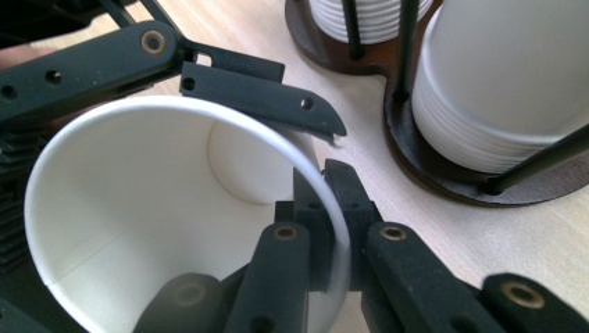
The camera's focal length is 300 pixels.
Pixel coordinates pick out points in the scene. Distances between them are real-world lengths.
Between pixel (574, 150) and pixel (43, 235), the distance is 0.144 m.
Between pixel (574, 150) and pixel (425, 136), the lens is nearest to pixel (574, 150).
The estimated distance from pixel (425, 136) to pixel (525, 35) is 0.080 m.
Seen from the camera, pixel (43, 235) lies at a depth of 0.071 m.
